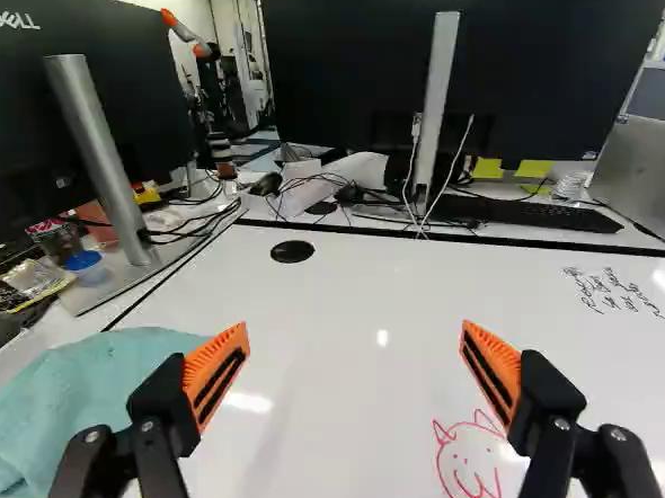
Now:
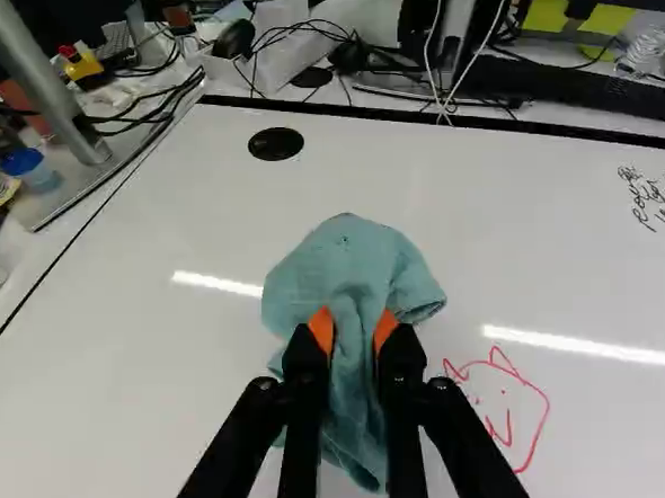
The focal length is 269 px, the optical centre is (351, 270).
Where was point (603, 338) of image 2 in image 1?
hidden
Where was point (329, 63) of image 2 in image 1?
[334, 199]
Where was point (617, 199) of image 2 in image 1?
[565, 291]
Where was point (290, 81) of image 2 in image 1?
[305, 210]
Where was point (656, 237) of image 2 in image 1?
[604, 317]
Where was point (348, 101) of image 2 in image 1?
[348, 223]
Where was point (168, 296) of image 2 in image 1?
hidden
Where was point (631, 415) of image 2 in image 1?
hidden
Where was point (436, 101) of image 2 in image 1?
[414, 223]
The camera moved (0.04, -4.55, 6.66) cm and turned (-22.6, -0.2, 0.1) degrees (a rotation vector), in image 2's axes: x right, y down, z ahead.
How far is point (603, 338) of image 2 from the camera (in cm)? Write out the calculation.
Match in image 1: hidden, so can't triangulate
Estimated depth: about 26.1 cm
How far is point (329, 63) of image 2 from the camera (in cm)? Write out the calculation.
Match in image 1: (334, 199)
Lens distortion: small
Without the rotation = (334, 199) rotated by (22.6, 0.2, -0.1) degrees = (331, 65)
Parallax in x = 331 - 329 = 2 px, too small to triangulate
Estimated depth: about 56.5 cm
